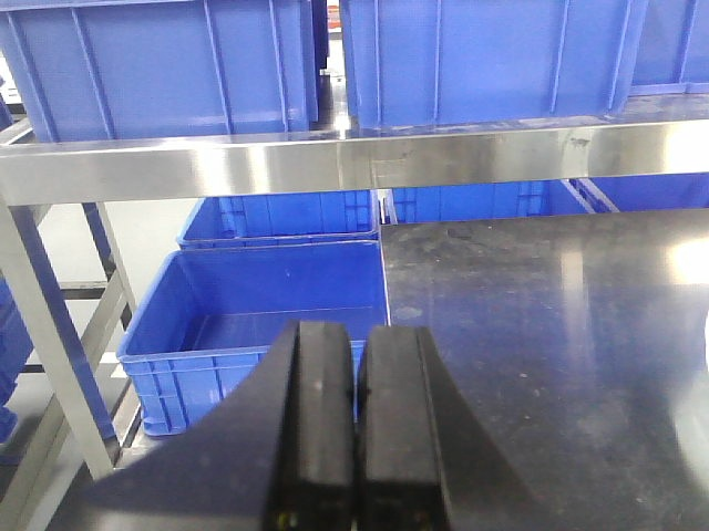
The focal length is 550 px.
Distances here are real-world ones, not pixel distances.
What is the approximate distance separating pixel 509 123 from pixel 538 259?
0.17 m

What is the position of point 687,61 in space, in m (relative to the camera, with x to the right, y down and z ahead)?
(0.443, -0.231, 0.707)

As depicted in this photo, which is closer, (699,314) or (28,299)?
(699,314)

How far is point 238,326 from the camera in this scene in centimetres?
113.8

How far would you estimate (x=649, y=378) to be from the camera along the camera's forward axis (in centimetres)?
39.3

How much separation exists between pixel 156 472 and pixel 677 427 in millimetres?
388

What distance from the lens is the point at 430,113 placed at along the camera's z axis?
24.82 inches

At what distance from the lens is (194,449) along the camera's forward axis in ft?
0.23

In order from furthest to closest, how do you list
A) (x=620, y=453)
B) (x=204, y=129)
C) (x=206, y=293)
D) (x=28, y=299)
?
(x=206, y=293)
(x=28, y=299)
(x=204, y=129)
(x=620, y=453)

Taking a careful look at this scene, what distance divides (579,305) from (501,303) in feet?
0.21

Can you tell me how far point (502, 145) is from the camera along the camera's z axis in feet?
1.92

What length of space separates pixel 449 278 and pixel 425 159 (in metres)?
0.14

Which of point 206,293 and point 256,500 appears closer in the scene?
point 256,500

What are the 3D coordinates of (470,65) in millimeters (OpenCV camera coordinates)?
(142, -194, 608)

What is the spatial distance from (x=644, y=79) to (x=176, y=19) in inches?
22.94

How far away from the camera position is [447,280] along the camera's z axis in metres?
0.52

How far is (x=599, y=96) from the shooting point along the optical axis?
627 mm

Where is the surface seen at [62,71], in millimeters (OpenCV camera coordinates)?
(-302, -183, 594)

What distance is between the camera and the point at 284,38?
1.910 feet

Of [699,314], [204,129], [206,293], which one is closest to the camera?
[699,314]

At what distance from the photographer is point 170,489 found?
6.1 cm

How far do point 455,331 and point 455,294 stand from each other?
0.05m
